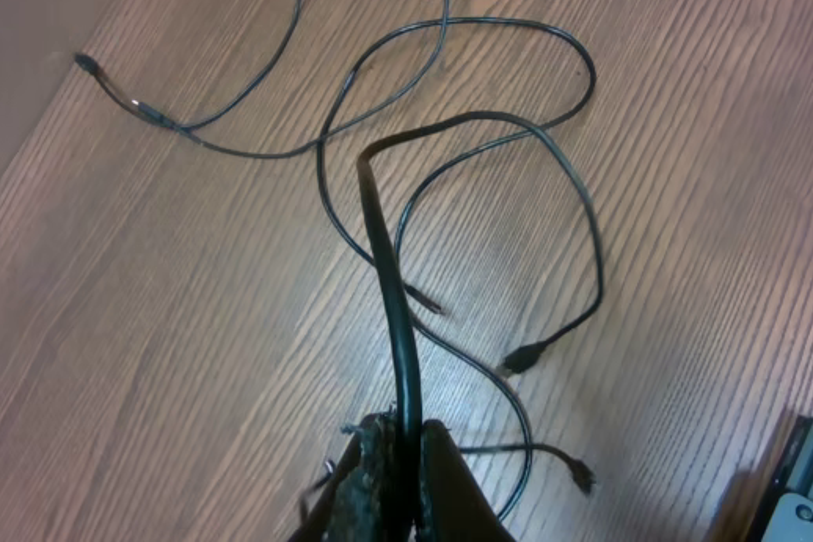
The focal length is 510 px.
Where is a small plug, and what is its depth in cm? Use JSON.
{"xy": [520, 360], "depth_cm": 39.9}
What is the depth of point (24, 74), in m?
0.510
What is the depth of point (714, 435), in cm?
36.6
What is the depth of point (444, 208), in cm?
43.8
